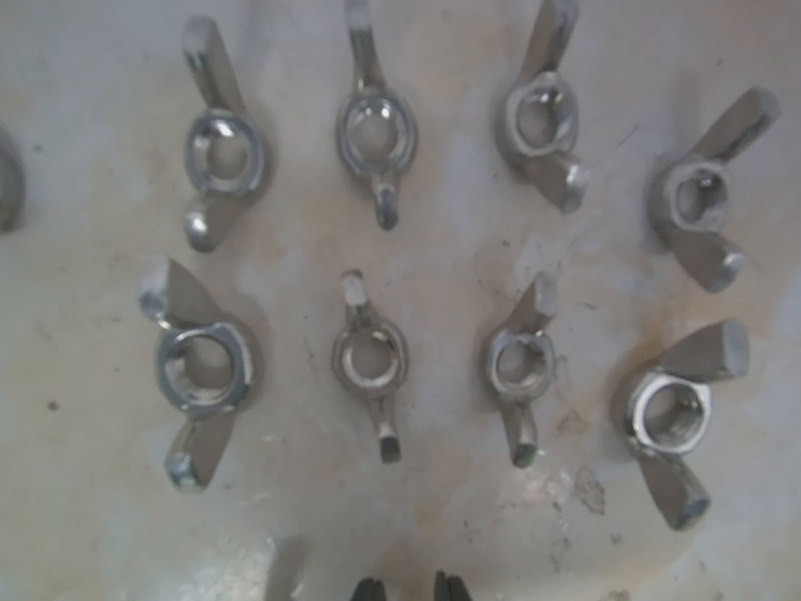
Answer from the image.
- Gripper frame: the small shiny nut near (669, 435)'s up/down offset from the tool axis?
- 2.7 centimetres up
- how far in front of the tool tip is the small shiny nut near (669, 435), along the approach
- 1.3 centimetres
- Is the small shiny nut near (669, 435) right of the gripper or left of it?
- right
